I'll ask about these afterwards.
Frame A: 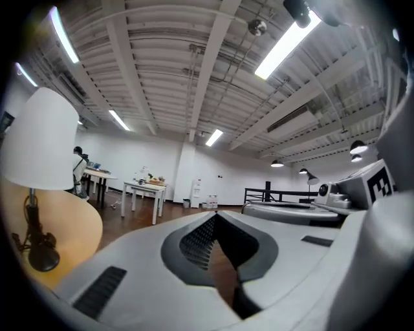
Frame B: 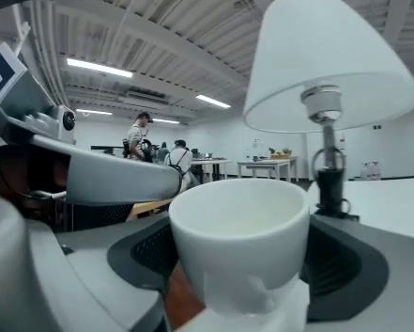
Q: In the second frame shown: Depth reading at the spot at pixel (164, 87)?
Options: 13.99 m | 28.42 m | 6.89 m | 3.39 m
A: 3.39 m
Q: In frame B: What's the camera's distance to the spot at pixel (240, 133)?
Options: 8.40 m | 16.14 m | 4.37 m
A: 4.37 m
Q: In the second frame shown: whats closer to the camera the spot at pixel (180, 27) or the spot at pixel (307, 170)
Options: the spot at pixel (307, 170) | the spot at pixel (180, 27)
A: the spot at pixel (180, 27)
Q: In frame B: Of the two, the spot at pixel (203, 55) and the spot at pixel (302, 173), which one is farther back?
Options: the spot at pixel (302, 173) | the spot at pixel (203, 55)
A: the spot at pixel (302, 173)
